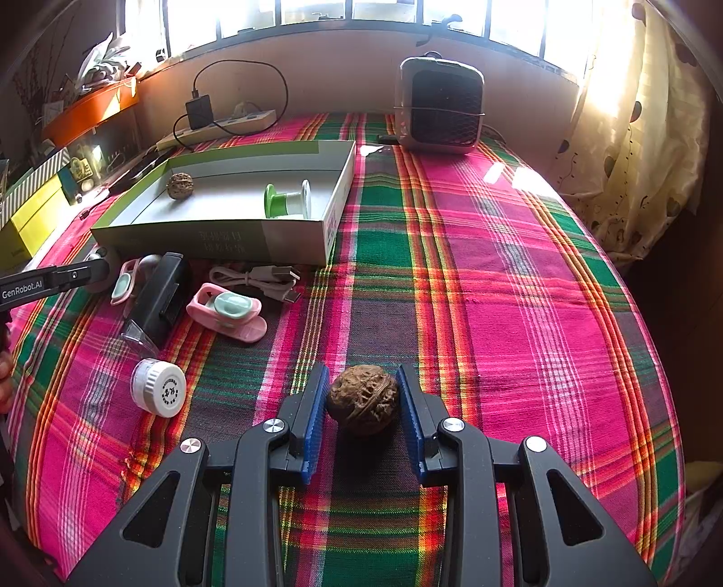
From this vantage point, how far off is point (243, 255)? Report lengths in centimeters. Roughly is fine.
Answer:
Approximately 17 centimeters
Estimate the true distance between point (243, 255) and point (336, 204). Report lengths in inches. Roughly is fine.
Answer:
Approximately 3 inches
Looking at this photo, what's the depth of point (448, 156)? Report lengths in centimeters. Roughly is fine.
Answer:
Approximately 32 centimeters
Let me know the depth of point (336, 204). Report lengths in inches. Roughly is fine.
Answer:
Approximately 7 inches
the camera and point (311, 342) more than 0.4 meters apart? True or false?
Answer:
False
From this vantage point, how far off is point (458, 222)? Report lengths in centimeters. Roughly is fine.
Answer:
Approximately 21 centimeters
